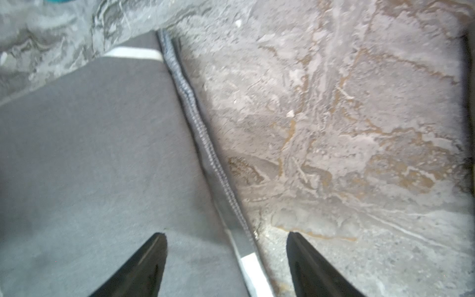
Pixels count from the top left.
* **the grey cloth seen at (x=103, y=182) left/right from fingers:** 10 centimetres to the left
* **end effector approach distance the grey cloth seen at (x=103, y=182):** 4 centimetres
